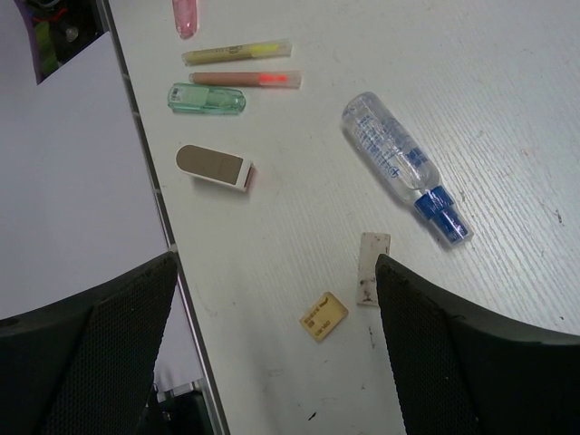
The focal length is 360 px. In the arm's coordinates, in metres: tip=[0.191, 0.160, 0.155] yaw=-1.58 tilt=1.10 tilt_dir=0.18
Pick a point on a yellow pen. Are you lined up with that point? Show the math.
Yellow pen: at (273, 49)
Where the gripper would land, going straight down: (343, 274)
Gap right in the picture ~ -0.061 m
Gap up in the picture ~ 0.207 m
Picture right, in the arm's axes = (cos(yaw), sin(yaw)) = (cos(-1.58), sin(-1.58)) = (-0.009, -1.000)
Picture up, in the arm's axes = (-sin(yaw), cos(yaw)) = (1.000, -0.009)
Move = gap right * picture right + gap up * picture up = -0.061 * (-0.009, -1.000) + 0.207 * (1.000, -0.009) = (0.208, 0.059) m
New position = tip + move = (0.191, 0.160) + (0.208, 0.059) = (0.399, 0.219) m
Distance to move = sqrt(0.208**2 + 0.059**2) = 0.216 m
Lined up (within 0.02 m)? 0.216 >= 0.02, so no
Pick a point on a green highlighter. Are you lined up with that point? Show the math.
Green highlighter: at (186, 99)
Where the gripper would land, going straight down: (343, 274)
Gap right in the picture ~ -0.151 m
Gap up in the picture ~ 0.170 m
Picture right, in the arm's axes = (cos(yaw), sin(yaw)) = (cos(-1.58), sin(-1.58)) = (-0.009, -1.000)
Picture up, in the arm's axes = (-sin(yaw), cos(yaw)) = (1.000, -0.009)
Move = gap right * picture right + gap up * picture up = -0.151 * (-0.009, -1.000) + 0.170 * (1.000, -0.009) = (0.171, 0.149) m
New position = tip + move = (0.191, 0.160) + (0.171, 0.149) = (0.362, 0.309) m
Distance to move = sqrt(0.171**2 + 0.149**2) = 0.227 m
Lined up (within 0.02 m)? 0.227 >= 0.02, so no
